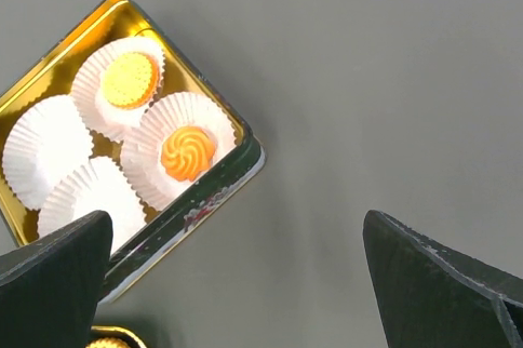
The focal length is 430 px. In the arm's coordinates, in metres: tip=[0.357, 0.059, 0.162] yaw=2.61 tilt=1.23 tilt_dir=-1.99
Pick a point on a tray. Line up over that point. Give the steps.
Tray: at (119, 17)
Going straight down, the gripper lands at: (303, 263)
Error right in the image ≈ -0.133 m
Error up in the image ≈ 0.191 m
Image right, in the arm's axes = (cos(yaw), sin(yaw)) = (cos(2.61), sin(2.61)) = (-0.862, 0.507)
Image up, in the arm's axes = (-sin(yaw), cos(yaw)) = (-0.507, -0.862)
Move = error right × image right + error up × image up = -0.133 × (-0.862, 0.507) + 0.191 × (-0.507, -0.862) = (0.018, -0.232) m
Target = tip + move = (0.357, 0.059) + (0.018, -0.232) = (0.375, -0.173) m
Length of the move = √(0.018² + (-0.232)²) = 0.233 m
Lined up before moving (within 0.02 m)? 0.233 ≥ 0.02, so no
